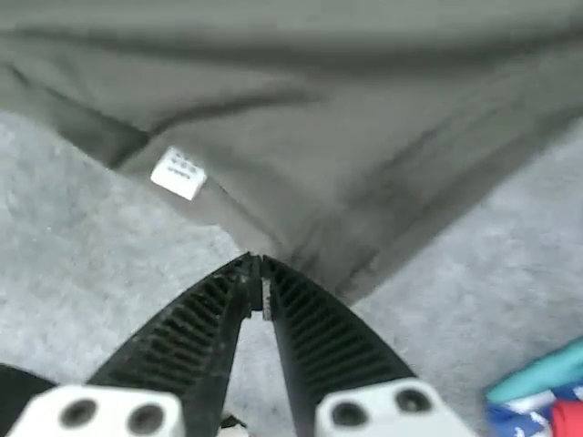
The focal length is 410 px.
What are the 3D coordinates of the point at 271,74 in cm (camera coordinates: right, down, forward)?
(-0.6, -5.0, 14.8)

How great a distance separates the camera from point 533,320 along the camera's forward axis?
0.702 ft

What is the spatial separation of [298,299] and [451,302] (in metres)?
0.13

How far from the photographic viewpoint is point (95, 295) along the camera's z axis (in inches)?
9.04

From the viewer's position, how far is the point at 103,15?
0.454 feet

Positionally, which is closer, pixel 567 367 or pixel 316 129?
pixel 316 129

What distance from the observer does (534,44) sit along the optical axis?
0.14m

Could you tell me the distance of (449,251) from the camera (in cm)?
19.4

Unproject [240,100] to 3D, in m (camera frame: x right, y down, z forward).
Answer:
(-0.017, -0.042, 0.154)

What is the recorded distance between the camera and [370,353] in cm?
9.2

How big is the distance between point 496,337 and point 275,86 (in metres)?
0.18

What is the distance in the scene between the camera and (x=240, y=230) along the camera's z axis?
186mm

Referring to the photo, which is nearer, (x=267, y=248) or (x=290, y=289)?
(x=290, y=289)

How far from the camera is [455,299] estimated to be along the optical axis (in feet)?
0.69

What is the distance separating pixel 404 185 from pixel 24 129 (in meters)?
0.16

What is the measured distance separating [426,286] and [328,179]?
0.08 meters

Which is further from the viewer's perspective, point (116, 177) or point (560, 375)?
point (560, 375)

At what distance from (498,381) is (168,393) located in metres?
0.23

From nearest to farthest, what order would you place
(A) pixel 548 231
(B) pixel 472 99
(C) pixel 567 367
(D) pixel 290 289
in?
(D) pixel 290 289
(B) pixel 472 99
(A) pixel 548 231
(C) pixel 567 367

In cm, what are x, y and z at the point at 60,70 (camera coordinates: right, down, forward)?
(-8.3, -5.2, 15.2)

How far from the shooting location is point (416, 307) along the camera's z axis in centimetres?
21.5

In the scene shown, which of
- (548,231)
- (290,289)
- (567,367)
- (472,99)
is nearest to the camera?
(290,289)

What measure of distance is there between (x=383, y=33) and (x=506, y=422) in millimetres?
210
